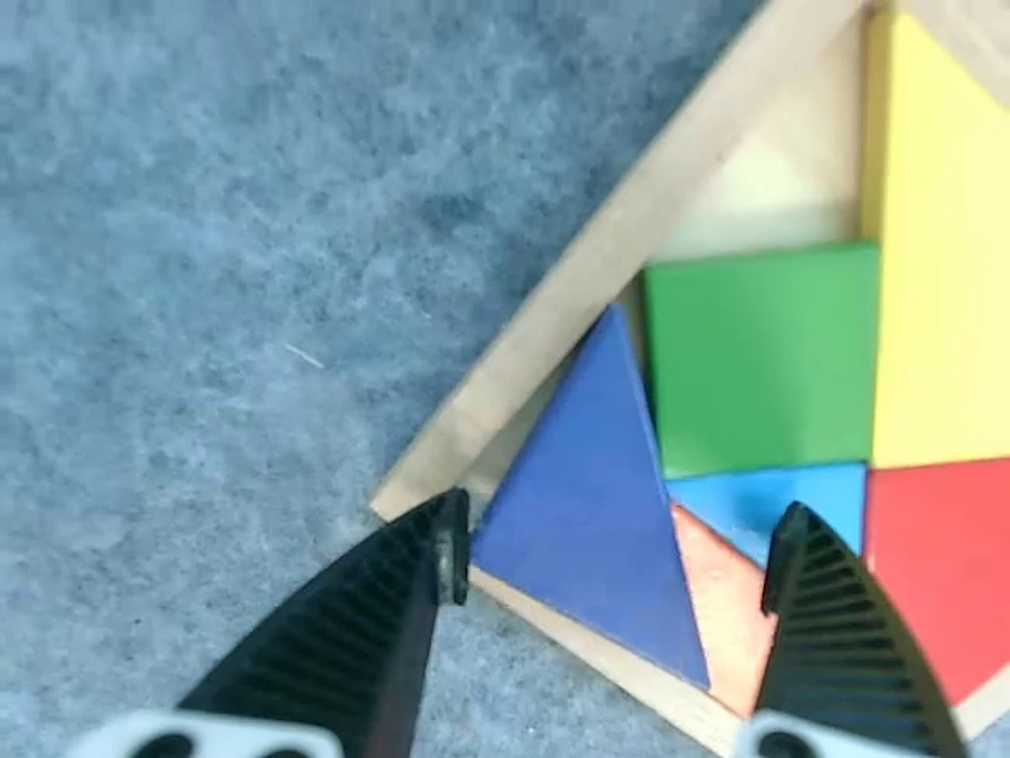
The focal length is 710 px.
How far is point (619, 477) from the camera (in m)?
0.113
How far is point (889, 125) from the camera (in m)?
0.103
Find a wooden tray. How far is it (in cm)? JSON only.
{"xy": [619, 221], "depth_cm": 10.9}
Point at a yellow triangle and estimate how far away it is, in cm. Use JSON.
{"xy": [939, 237], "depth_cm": 10.7}
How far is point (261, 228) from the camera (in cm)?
11.8
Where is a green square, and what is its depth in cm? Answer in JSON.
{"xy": [758, 356], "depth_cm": 11.3}
